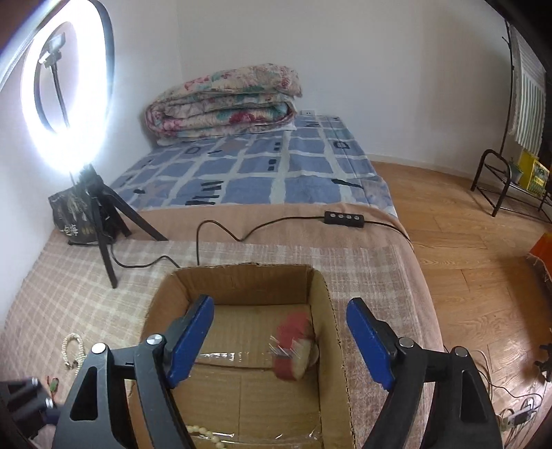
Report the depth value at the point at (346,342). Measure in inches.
8.0 in
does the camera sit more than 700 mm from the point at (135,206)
no
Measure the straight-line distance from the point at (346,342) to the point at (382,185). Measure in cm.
39.5 cm
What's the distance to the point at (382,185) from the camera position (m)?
0.457 m
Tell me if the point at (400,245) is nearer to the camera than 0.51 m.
yes
